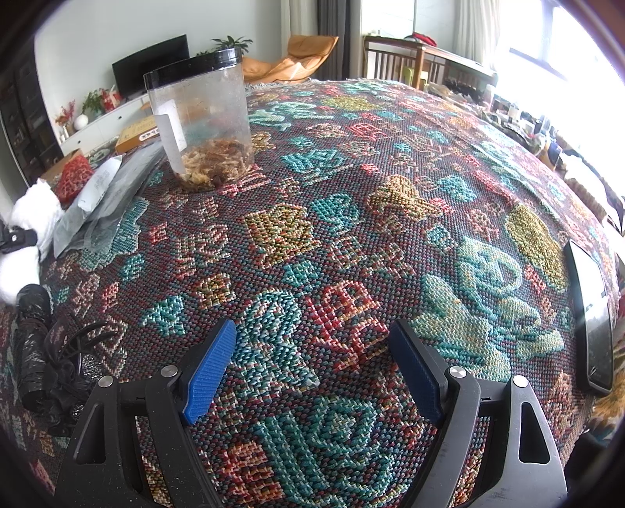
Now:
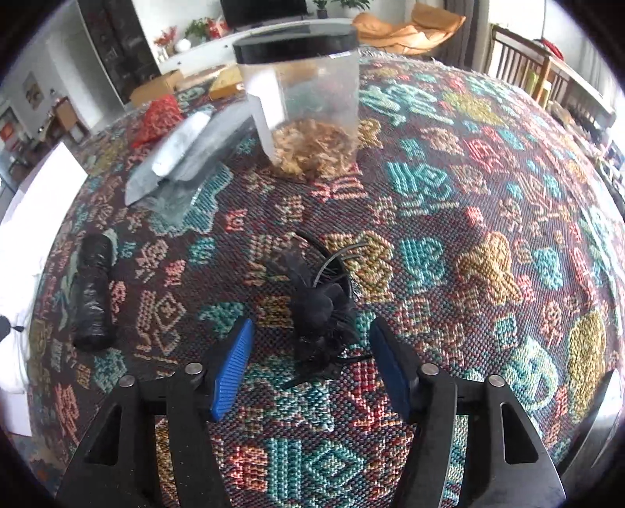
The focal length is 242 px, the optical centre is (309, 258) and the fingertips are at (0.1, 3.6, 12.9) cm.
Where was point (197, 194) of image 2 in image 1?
[120, 226]
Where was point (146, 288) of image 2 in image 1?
[85, 321]
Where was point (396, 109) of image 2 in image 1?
[281, 120]
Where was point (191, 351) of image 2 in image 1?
[141, 362]
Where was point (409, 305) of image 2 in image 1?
[339, 245]
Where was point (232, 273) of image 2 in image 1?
[164, 273]
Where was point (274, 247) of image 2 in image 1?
[198, 240]
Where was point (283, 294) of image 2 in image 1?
[217, 272]
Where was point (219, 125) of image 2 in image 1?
[129, 168]
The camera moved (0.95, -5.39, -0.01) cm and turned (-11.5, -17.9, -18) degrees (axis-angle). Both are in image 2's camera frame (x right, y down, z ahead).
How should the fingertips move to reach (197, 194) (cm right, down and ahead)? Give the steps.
Match in image 1: (120, 226)
Lens distortion: too large to triangulate
Depth by eye ≈ 19.1 cm
Right of the camera ≈ -9.8 cm
Down from the camera ≈ -5.6 cm
From the fingertips = (right, down, depth) - fingertips = (-9.8, -5.6, 19.1) - (0.1, 3.6, 12.9) = (-9.9, -9.2, 6.2) cm
Between the fingers? no
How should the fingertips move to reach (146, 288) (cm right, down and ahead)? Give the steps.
Match in image 1: (85, 321)
Lens distortion: too large to triangulate
Depth by eye ≈ 16.7 cm
Right of the camera ≈ -13.5 cm
Down from the camera ≈ 2.4 cm
From the fingertips = (right, down, depth) - fingertips = (-13.5, 2.4, 16.7) - (0.1, 3.6, 12.9) = (-13.6, -1.2, 3.8) cm
Between the fingers? no
